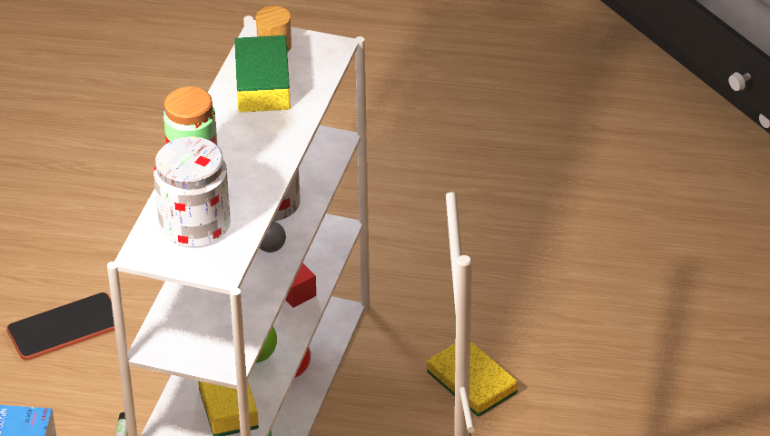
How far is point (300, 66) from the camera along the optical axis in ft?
10.32

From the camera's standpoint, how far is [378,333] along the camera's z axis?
11.420 ft

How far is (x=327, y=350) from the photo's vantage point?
3.45 metres

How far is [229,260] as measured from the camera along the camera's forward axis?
2.89 meters

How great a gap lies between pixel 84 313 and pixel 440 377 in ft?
1.71

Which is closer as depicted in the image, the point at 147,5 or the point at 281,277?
the point at 281,277

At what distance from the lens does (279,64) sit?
121.55 inches

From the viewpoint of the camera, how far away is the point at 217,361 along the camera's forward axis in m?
2.99

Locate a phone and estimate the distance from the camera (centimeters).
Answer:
(62,326), 348.6 centimeters

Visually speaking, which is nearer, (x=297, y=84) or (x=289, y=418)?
(x=297, y=84)

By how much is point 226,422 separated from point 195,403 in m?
0.07

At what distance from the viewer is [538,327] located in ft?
11.44

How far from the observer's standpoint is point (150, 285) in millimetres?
3556

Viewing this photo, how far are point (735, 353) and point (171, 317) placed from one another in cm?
85.3

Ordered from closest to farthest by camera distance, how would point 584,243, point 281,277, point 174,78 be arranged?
point 281,277, point 584,243, point 174,78

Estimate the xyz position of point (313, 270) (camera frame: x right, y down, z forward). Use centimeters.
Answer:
(-9.6, 7.0, 333.6)

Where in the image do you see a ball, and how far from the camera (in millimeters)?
(273, 238), 3103 millimeters

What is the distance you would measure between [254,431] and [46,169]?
785 millimetres

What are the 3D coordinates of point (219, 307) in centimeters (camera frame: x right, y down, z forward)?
(-20.5, 11.1, 306.0)
